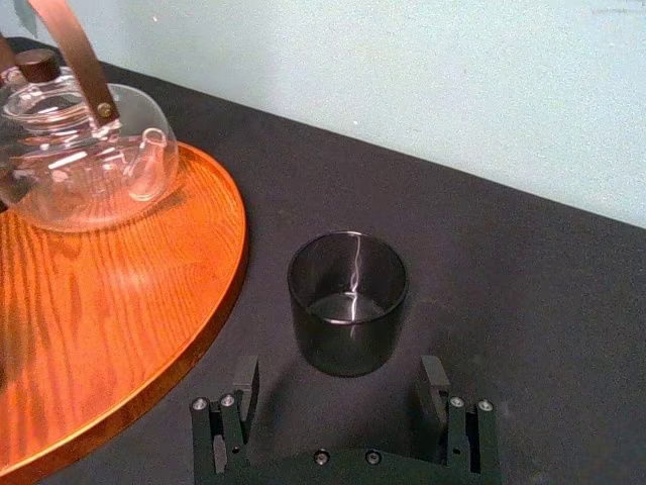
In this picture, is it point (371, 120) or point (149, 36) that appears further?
point (149, 36)

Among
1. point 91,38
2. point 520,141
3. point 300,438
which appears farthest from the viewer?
point 91,38

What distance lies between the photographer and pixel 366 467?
119mm

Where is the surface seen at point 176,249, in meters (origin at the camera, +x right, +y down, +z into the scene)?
(-0.117, 0.000, 0.311)

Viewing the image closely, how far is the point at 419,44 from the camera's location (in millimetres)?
331

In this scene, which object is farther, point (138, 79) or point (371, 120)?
point (138, 79)

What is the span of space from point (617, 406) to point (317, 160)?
304mm

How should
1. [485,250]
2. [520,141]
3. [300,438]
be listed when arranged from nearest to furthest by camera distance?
[300,438] → [485,250] → [520,141]

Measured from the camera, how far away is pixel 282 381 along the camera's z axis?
0.237 metres

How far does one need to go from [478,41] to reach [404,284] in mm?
215

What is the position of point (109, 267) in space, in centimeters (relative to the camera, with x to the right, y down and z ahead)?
(-16.4, 1.4, 30.0)

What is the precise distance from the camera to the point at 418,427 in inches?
8.45

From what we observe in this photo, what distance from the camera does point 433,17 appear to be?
31.2 cm

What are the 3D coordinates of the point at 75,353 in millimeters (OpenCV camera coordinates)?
(-158, 66, 249)

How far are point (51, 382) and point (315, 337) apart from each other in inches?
6.40

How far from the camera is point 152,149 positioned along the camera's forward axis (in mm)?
279

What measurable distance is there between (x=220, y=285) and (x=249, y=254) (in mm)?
39

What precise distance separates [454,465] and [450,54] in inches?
12.00

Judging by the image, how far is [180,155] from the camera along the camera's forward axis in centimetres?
40.0

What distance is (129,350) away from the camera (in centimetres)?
25.0

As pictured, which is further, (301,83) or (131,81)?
(131,81)

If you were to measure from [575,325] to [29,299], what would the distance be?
37.4 cm

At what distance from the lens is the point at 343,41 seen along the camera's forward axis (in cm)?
36.7
